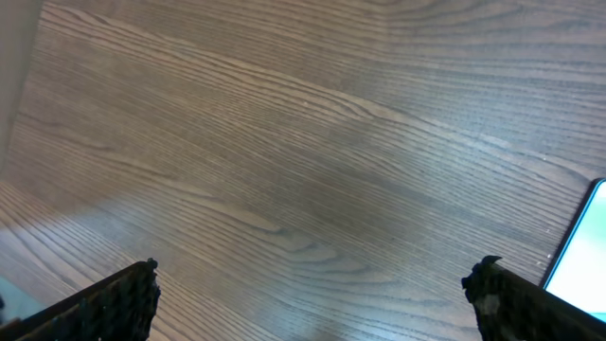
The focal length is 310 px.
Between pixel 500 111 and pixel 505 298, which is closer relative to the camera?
pixel 505 298

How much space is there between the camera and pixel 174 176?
39.0 cm

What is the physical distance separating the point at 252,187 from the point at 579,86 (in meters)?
0.330

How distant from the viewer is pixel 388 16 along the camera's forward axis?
0.313 metres

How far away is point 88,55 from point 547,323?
545 mm

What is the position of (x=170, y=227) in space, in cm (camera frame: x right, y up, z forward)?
(-17.1, -7.3, 39.4)

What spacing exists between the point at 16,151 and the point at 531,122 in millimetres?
683

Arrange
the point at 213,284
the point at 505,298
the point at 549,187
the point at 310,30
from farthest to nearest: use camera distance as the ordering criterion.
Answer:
the point at 213,284
the point at 310,30
the point at 549,187
the point at 505,298

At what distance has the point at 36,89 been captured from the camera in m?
0.459

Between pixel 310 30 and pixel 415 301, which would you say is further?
pixel 310 30

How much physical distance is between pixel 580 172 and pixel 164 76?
18.04 inches

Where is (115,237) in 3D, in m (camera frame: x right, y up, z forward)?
(-0.260, -0.091, 0.421)

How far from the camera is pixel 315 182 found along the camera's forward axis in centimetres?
33.8

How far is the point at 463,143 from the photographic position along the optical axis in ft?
0.970

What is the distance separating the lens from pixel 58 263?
17.80 inches

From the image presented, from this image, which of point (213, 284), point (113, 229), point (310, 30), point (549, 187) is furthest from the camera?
point (113, 229)

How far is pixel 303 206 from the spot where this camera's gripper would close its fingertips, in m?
0.247

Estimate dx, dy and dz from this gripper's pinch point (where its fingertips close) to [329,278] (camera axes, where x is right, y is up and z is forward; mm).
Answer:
(29, -83, 241)

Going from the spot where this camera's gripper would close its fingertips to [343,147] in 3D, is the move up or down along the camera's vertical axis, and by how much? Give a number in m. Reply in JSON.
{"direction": "up", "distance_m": 0.059}

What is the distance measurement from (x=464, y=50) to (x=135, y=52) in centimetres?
39.6

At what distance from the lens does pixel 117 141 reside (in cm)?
41.6

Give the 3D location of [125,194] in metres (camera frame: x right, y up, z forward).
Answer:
(-0.242, -0.032, 0.414)

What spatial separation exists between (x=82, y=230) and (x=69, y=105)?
182 mm

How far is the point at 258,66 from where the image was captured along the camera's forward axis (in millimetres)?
355

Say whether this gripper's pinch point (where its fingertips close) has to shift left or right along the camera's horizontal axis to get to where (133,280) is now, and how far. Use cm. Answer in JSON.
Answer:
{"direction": "left", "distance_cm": 4.2}

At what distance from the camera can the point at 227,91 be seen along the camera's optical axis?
0.367 m

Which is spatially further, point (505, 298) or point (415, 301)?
point (415, 301)
